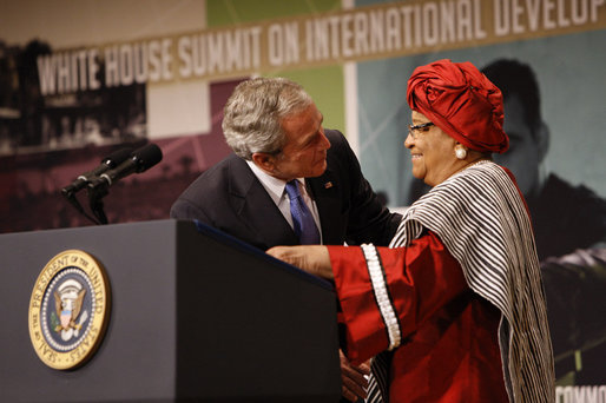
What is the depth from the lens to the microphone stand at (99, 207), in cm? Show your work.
Opposite edges: (97, 185), (102, 224)
Physical size across the view ≈ 11.2 cm
Size in the image = √((102 - 97)² + (224 - 185)²) = 39 px
Focal length ≈ 1860 px
Depth = focal length × physical size / size in the image = 1860 × 11.2 / 39 = 534.2 cm
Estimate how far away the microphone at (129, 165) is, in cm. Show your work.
Opposite edges: (87, 186), (162, 151)
Physical size across the view ≈ 24.0 cm
Size in the image = √((162 - 87)² + (186 - 151)²) = 83 px
Depth = focal length × physical size / size in the image = 1860 × 24.0 / 83 = 537.8 cm
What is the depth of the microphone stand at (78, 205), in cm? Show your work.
Opposite edges: (64, 188), (95, 224)
Physical size across the view ≈ 13.7 cm
Size in the image = √((95 - 64)² + (224 - 188)²) = 48 px
Depth = focal length × physical size / size in the image = 1860 × 13.7 / 48 = 530.9 cm
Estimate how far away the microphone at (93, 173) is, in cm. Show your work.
Opposite edges: (62, 193), (132, 148)
Physical size across the view ≈ 24.1 cm
Size in the image = √((132 - 62)² + (193 - 148)²) = 83 px
Depth = focal length × physical size / size in the image = 1860 × 24.1 / 83 = 540.1 cm
